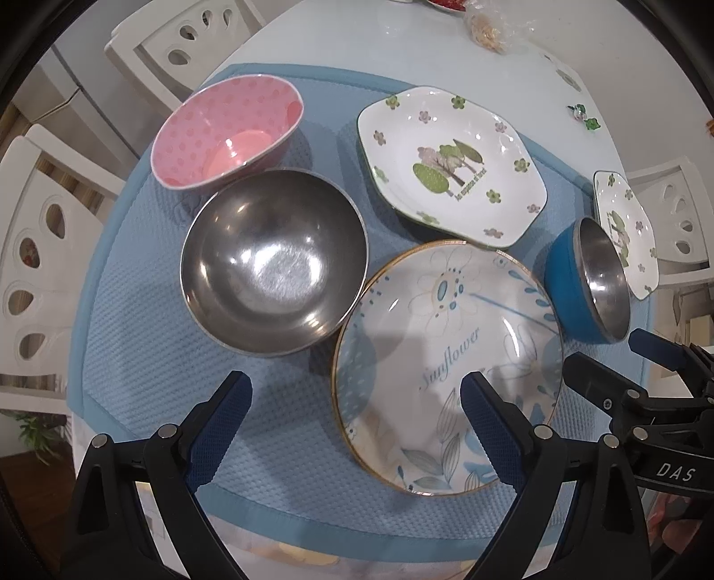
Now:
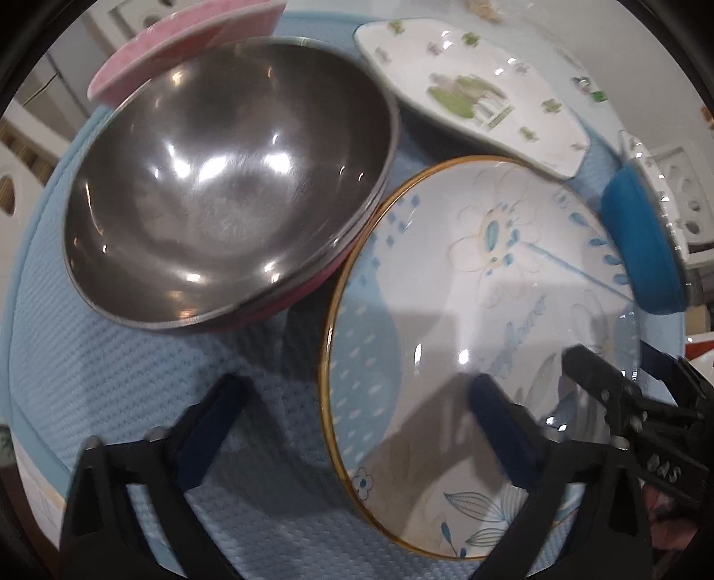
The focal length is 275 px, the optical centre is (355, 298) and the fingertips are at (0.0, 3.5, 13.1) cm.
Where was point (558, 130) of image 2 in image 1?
[521, 190]
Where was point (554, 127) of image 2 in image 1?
[517, 187]
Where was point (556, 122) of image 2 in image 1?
[521, 181]
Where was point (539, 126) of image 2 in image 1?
[504, 188]
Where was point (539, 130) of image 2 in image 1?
[504, 191]
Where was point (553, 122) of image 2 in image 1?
[518, 182]
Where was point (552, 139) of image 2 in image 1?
[512, 201]
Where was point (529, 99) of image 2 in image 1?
[502, 159]
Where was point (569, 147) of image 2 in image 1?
[525, 209]
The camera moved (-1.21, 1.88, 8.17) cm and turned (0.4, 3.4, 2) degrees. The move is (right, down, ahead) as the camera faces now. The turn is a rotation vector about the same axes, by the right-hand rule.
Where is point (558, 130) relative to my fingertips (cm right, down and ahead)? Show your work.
In image 1: (521, 190)
Lens distortion: too large to triangulate
Depth ≈ 14.2 cm
Right of the camera ≈ 16.2 cm
Down from the camera ≈ -13.3 cm
From the fingertips = (right, down, depth) − fingertips = (16.2, -13.3, 14.2) − (0.0, 3.5, 13.1) = (16.2, -16.8, 1.1) cm
Between the fingers? no
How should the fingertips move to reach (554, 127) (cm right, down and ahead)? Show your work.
In image 1: (517, 187)
Lens distortion: too large to triangulate
Depth ≈ 14.2 cm
Right of the camera ≈ 15.7 cm
Down from the camera ≈ -13.5 cm
From the fingertips = (right, down, depth) − fingertips = (15.7, -13.5, 14.2) − (0.0, 3.5, 13.1) = (15.7, -17.0, 1.1) cm
Between the fingers? no
